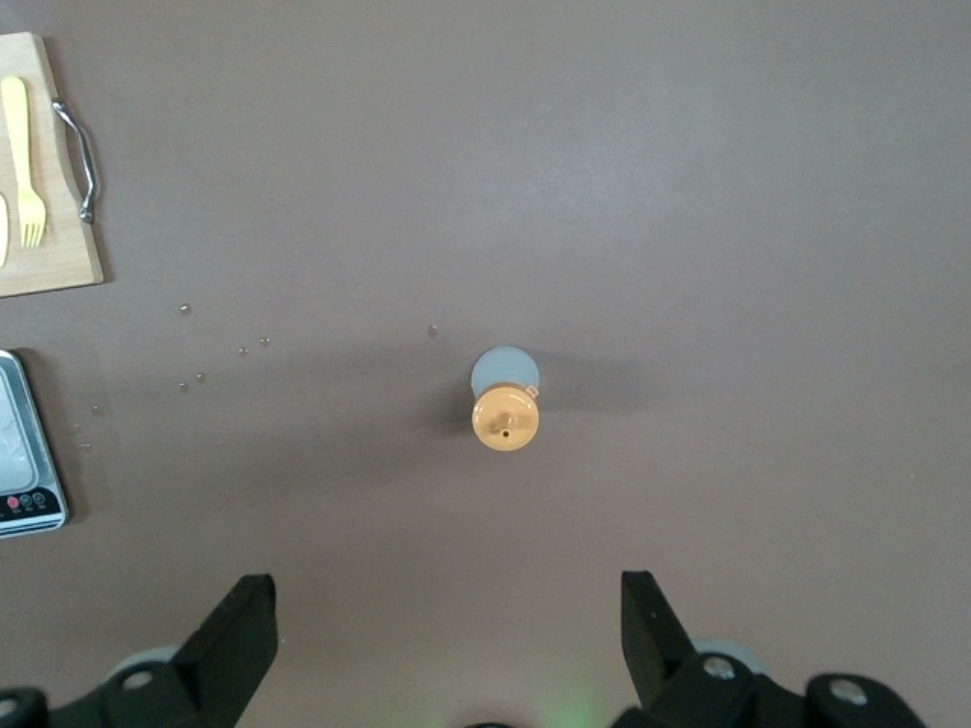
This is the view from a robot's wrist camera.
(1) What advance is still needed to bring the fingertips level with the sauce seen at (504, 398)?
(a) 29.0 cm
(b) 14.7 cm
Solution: (a)
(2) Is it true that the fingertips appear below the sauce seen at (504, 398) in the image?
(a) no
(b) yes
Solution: (b)
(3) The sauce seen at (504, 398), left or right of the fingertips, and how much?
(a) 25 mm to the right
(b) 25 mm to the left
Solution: (a)
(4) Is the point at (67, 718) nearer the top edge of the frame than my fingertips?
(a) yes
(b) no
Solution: (b)
